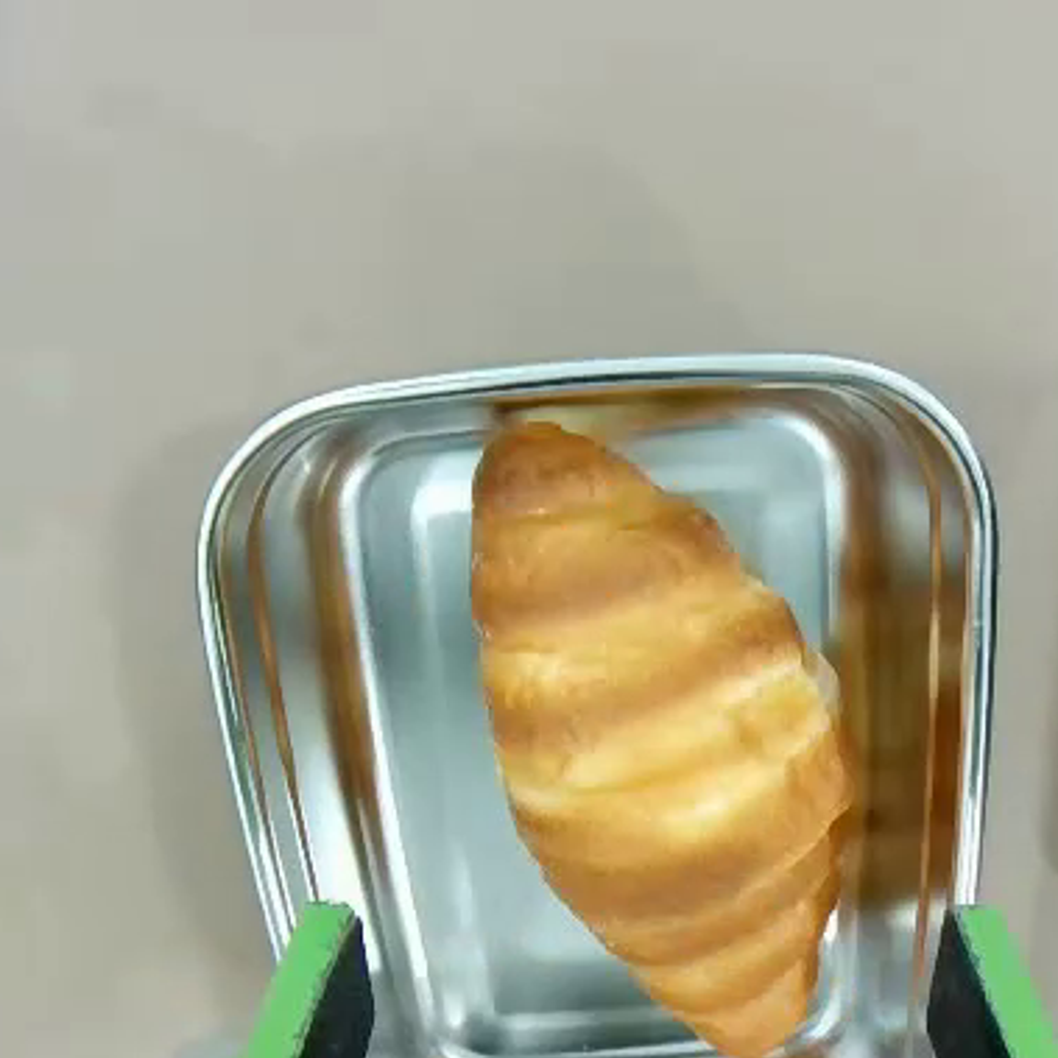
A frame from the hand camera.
> Would you mind estimating how wide the croissant is? Report lengths in centimeters. Use a full sentence.
The croissant measures 6.3 centimetres across.
> For my depth test, please say which of the croissant and the steel container is the farther object. Use a full sentence.
Out of the croissant and the steel container, the one further from the camera is the croissant.
> If you stretched a string from the croissant located at (657,735) straight to the steel container located at (598,375), how long would it be? Report lengths in centimeters. Use a full sentence.
In the real scene, the croissant and the steel container are separated by 6.2 centimetres, point to point.
